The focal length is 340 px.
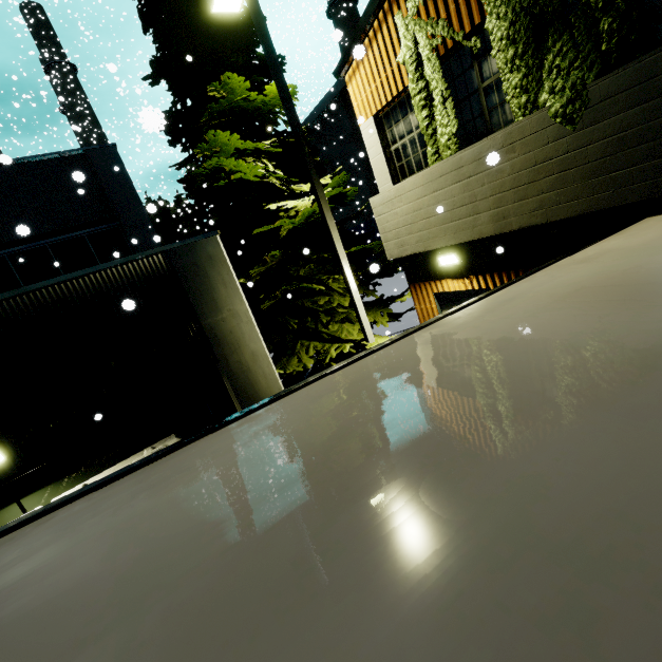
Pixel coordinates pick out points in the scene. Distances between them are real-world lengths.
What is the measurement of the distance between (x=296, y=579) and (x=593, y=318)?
1.77 m

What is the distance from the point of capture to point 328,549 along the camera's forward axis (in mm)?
810

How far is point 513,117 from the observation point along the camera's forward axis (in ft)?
16.9

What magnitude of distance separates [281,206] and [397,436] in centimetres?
895

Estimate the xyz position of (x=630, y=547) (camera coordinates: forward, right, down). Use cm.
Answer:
(62, 55, 40)

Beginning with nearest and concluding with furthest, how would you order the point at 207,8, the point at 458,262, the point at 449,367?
the point at 449,367, the point at 458,262, the point at 207,8

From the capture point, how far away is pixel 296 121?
7.15 meters

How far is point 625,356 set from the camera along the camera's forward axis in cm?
125

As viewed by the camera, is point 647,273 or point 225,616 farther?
point 647,273

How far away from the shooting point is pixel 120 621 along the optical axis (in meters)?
0.79

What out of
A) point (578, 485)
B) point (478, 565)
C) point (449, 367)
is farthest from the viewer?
point (449, 367)

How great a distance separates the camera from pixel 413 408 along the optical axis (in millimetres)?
1345

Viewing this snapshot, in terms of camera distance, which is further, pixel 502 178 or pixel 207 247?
pixel 207 247

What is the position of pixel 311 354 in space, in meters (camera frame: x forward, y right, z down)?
(8.67, -0.49, 0.61)

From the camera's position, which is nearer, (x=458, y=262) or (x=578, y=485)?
(x=578, y=485)

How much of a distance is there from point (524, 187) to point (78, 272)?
274 inches

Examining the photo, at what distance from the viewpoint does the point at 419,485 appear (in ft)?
3.04

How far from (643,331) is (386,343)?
4.08 ft

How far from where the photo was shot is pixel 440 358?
5.78 feet

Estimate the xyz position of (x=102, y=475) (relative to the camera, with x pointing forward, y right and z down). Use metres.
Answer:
(5.31, -3.59, 2.28)

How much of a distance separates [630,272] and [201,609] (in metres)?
2.86

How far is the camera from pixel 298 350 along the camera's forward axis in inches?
347

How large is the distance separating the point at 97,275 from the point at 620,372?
21.7 ft
